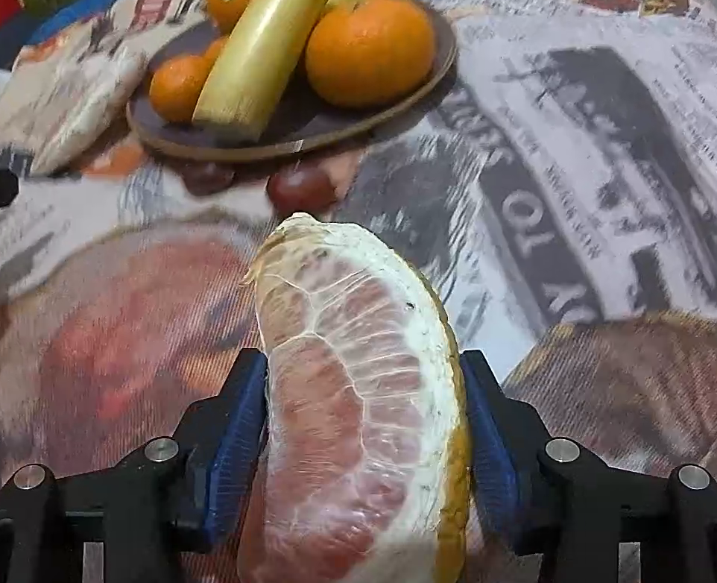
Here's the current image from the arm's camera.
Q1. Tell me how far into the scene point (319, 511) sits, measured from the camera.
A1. 89 mm.

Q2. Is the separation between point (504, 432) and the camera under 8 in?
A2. Yes.

